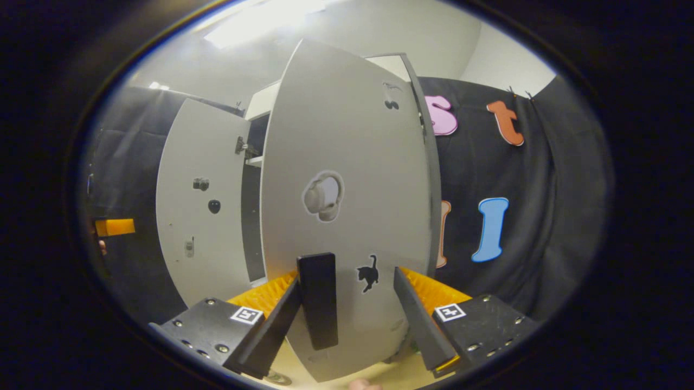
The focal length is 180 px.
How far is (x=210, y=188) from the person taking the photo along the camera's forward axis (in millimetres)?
326

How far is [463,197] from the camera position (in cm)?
54.9

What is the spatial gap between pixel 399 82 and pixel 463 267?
738mm

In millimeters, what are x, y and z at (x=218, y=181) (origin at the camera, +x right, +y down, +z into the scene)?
(-326, -52, 348)

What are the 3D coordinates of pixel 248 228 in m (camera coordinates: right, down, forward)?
(-0.298, 0.101, 0.457)

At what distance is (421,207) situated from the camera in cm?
24.6

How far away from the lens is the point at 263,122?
0.46 m

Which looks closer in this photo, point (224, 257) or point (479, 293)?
point (224, 257)

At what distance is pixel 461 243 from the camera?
54.9 centimetres

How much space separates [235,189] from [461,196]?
0.75 meters

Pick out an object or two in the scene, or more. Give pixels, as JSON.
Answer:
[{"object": "round pale sticker", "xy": [322, 196]}, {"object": "cat sticker", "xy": [368, 272]}]

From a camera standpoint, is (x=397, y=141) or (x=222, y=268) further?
(x=222, y=268)

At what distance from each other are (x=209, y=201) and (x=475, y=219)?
0.85 meters

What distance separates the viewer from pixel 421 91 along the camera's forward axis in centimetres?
27.5

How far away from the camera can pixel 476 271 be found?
524 millimetres

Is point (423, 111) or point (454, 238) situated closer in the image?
point (423, 111)

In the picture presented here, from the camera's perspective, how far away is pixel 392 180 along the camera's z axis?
21.4 cm

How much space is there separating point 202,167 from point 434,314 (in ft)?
1.58
